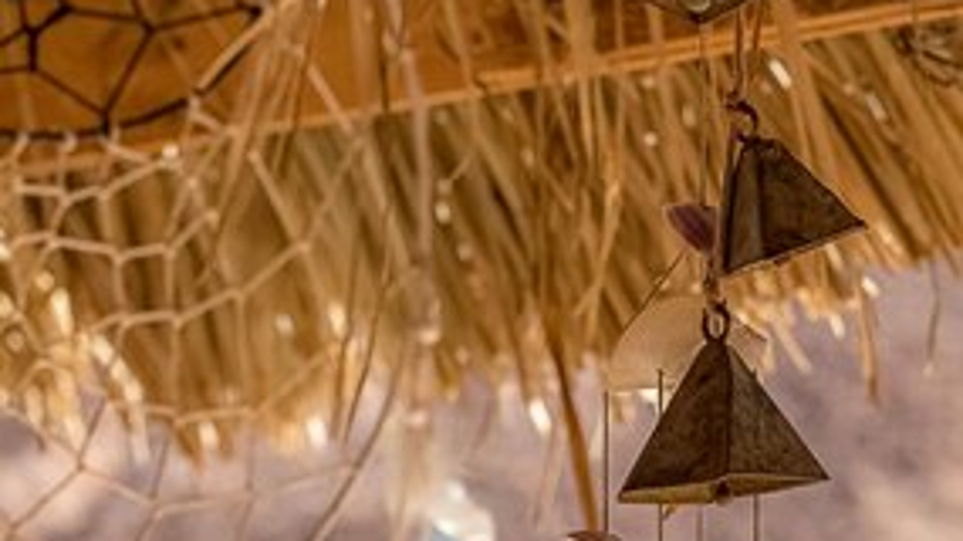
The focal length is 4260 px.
**Not the pixel distance, the real one: how far is the dried shell at (670, 343) from the spot at (62, 28)? Round it.**
0.8 m.

**Looking at this photo, is the spot at (430, 512) farther from the camera than the dried shell at (670, 343)? Return a boolean.**
True

**Is the spot at (302, 326) farther from the camera than the spot at (62, 28)? Return a boolean.**
True

**From where this photo was taken, how far away is the spot at (62, 5)? Round it.**
2.1 m.

**how far is it the spot at (430, 512) to the spot at (302, 326)
Round it.**
0.5 m.

